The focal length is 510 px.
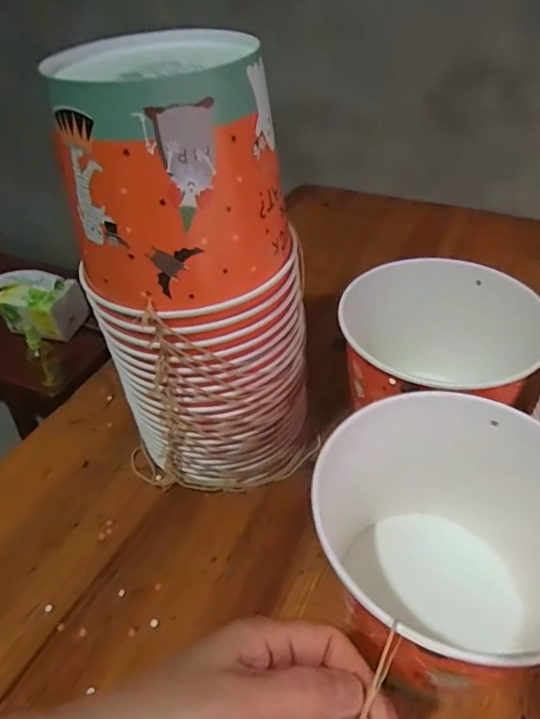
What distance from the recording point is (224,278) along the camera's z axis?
0.329 meters

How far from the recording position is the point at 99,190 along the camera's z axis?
296 millimetres

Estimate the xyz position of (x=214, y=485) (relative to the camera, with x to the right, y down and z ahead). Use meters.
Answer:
(-0.050, 0.113, 0.457)

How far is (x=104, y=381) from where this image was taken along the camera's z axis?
0.571 metres

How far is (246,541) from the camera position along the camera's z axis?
420 mm

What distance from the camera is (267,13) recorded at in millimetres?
836

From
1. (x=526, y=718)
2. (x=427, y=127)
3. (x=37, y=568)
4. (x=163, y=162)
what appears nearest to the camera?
(x=163, y=162)

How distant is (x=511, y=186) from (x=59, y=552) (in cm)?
76.7

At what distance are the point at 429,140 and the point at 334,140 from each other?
0.576 feet

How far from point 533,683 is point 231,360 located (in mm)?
292

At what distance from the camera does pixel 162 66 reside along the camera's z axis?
31.9 centimetres

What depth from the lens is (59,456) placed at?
0.506 metres

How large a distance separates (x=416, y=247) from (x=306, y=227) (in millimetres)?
164

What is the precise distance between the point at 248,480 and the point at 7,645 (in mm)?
218

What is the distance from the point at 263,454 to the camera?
0.447 m

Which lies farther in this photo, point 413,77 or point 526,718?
point 413,77

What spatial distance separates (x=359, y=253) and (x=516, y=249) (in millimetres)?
215

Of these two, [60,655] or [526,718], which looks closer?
[526,718]

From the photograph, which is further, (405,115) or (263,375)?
(405,115)

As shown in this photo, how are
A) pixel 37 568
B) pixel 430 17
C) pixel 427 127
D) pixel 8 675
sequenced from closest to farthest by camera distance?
1. pixel 8 675
2. pixel 37 568
3. pixel 430 17
4. pixel 427 127

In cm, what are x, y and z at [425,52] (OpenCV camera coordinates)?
(23.0, -45.5, 75.3)

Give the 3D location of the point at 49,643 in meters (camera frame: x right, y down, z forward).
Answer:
(-0.163, 0.210, 0.375)

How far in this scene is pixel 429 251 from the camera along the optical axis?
28.92 inches
